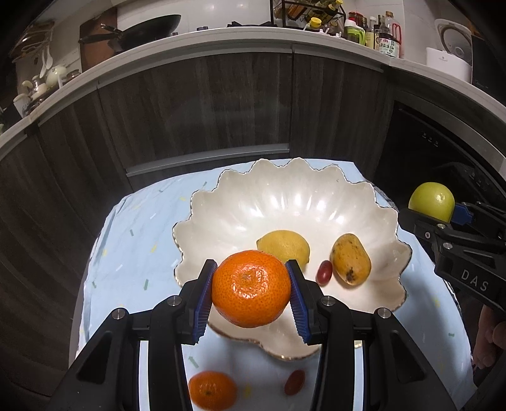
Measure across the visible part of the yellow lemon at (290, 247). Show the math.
Actual size: about 5.6 cm
Opposite edges: (264, 235), (309, 257)
Apparent size = sqrt((309 - 264)^2 + (257 - 235)^2) = 50 px
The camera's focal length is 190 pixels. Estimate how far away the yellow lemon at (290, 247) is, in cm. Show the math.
Distance = focal length * actual size / apparent size = 190 * 5.6 / 50 = 21.3 cm
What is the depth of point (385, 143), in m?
0.586
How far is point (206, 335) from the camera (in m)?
0.183
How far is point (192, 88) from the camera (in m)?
0.438
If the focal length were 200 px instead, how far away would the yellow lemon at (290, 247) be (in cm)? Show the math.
Distance = focal length * actual size / apparent size = 200 * 5.6 / 50 = 22.4 cm
